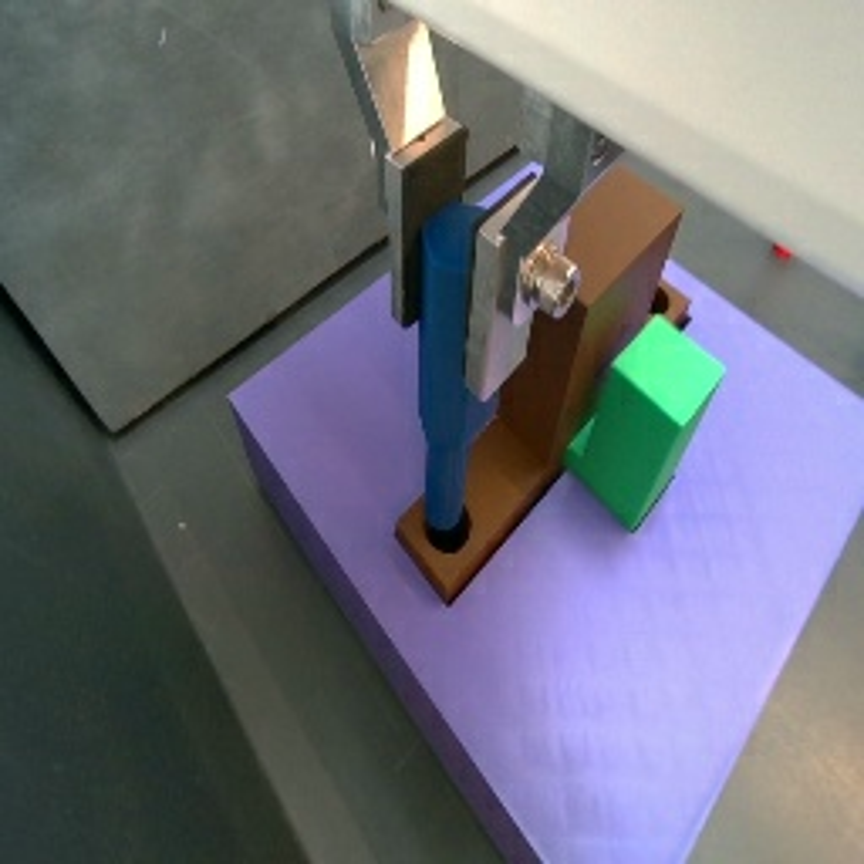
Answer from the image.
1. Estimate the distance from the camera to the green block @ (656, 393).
18.7 centimeters.
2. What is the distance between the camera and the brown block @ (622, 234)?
18.7 centimeters.
